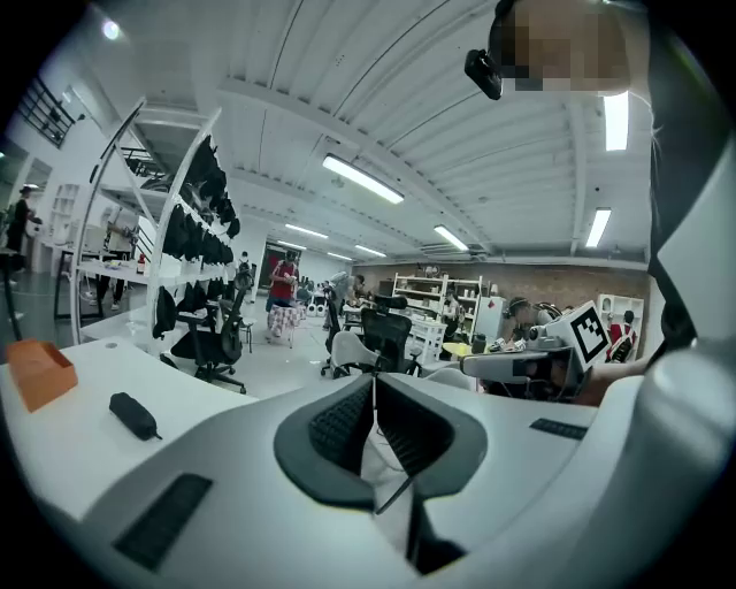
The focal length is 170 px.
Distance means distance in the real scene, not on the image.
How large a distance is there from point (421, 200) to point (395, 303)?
6.998 ft

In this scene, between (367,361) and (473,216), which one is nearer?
(367,361)

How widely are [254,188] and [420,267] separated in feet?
14.969

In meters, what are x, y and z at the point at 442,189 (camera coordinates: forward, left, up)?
(2.409, -1.136, 1.590)

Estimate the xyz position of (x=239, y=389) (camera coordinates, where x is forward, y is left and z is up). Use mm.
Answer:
(1302, 1249, -957)

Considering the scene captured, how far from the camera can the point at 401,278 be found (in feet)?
15.613

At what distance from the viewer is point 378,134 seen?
160.1cm

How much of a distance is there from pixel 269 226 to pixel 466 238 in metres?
5.540

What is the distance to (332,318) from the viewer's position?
2189 mm

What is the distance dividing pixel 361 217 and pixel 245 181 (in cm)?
258.3

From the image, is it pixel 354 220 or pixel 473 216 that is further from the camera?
pixel 354 220

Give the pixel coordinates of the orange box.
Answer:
(38, 372)

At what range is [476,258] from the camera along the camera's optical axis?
4.130 meters

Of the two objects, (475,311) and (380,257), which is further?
(380,257)

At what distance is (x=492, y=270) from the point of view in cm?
395.4

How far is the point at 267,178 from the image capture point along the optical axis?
9.030 ft

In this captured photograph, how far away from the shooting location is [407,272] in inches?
187.38

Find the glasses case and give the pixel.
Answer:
(133,417)

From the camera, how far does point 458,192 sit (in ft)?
7.804
